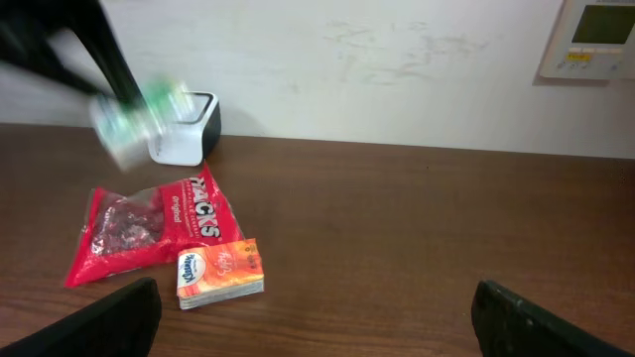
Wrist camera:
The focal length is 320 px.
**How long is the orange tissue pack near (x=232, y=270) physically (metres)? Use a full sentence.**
Judging from the image, the orange tissue pack near (x=232, y=270) is about 0.073 meters long.

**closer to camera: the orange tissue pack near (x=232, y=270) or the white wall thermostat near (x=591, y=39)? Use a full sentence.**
Depth-wise, of the orange tissue pack near (x=232, y=270) and the white wall thermostat near (x=591, y=39), the nearer is the orange tissue pack.

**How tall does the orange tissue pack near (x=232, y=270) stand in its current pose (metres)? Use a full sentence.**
As it sits, the orange tissue pack near (x=232, y=270) is 0.034 meters tall.

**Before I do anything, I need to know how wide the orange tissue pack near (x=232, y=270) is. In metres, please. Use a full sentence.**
To grasp the orange tissue pack near (x=232, y=270), the gripper must open about 0.051 meters.

